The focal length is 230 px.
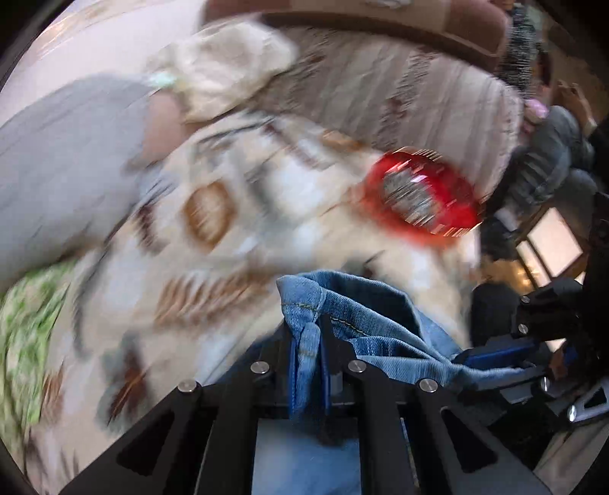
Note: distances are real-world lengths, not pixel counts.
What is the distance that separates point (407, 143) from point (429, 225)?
0.623 ft

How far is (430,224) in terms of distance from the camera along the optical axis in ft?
1.109

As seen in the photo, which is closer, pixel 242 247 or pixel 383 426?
pixel 383 426

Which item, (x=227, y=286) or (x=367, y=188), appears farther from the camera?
(x=367, y=188)

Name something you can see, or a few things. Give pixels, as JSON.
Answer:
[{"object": "jeans", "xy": [365, 305]}]

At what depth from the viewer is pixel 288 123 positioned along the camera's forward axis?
1.631ft

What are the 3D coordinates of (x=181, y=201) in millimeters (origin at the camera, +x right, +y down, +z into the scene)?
(-211, -105, 358)

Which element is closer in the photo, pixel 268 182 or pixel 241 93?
pixel 268 182

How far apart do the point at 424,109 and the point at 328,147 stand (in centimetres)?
22.8

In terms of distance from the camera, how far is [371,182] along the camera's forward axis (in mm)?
364

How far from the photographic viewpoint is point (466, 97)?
11.87 inches

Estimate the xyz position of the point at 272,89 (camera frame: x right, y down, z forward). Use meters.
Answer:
(-0.082, -0.468, 0.502)

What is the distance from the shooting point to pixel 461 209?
1.131 feet

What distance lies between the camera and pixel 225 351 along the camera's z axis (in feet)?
0.767

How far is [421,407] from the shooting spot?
0.180 ft

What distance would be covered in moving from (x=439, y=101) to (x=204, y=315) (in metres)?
0.566

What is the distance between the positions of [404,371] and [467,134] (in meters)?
0.467

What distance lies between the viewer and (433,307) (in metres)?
0.265
